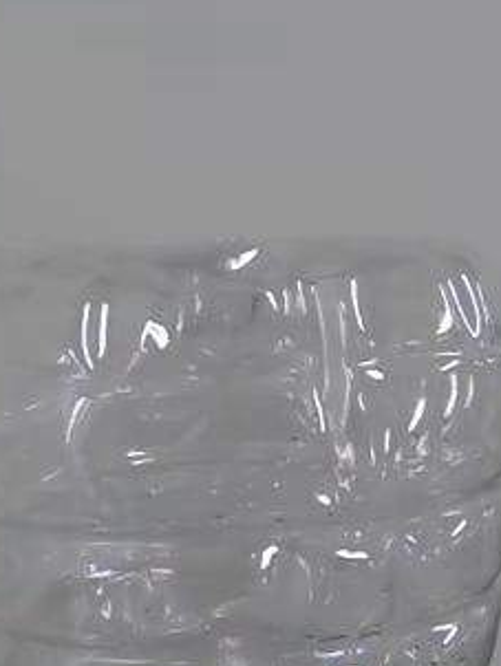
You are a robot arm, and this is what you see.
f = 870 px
The distance from the camera to the point at [186, 51] is 0.213 metres.
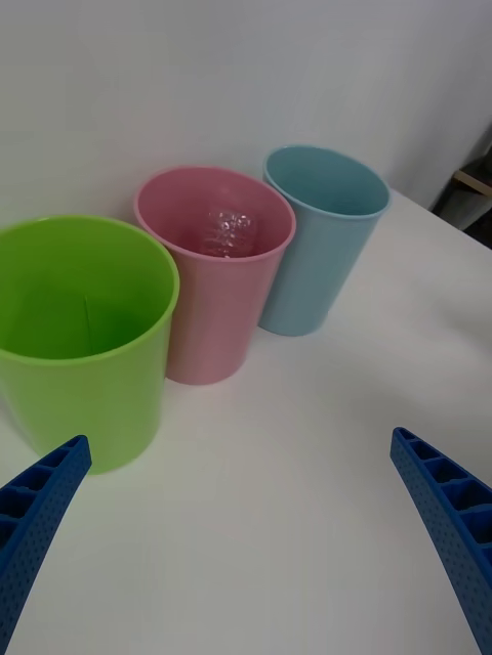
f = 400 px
The distance from the camera to the point at [370, 425] is 0.527 metres.
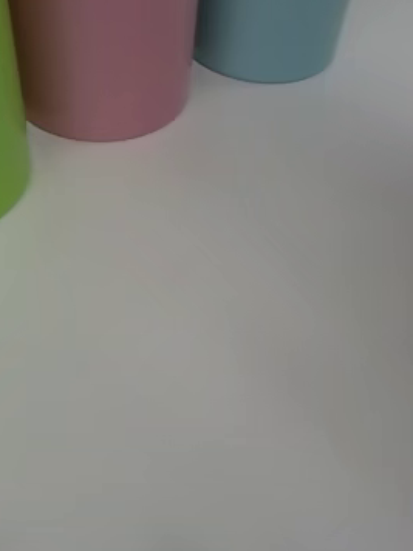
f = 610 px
The distance from the camera to the point at [160, 10] is 0.419 metres.
